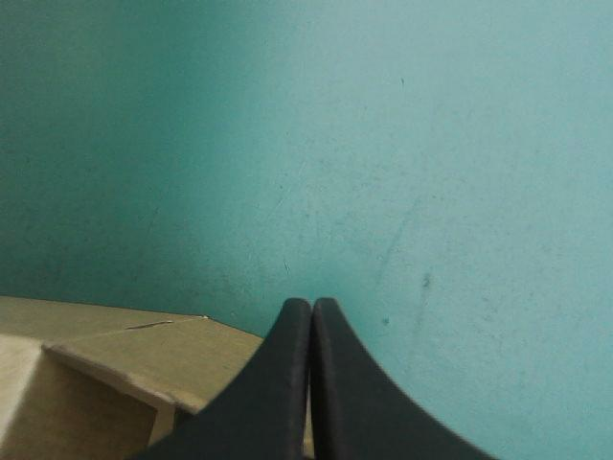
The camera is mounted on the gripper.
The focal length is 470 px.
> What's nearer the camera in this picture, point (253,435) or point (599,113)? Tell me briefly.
Between point (253,435) and point (599,113), the lens is nearest to point (253,435).
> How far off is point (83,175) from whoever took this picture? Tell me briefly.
The z-distance from the camera to point (83,175) is 0.336 m.
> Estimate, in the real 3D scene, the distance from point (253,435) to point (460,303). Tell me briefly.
The Euclidean distance from point (253,435) to point (460,303) measures 0.271 m.
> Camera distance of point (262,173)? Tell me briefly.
From where the picture was taken, point (262,173) is about 0.330 m away.
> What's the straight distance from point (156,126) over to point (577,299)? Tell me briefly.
distance from point (156,126) to point (577,299) is roughly 0.306 m
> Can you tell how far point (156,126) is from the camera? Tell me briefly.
In this image, the depth of point (156,126) is roughly 0.338 m.
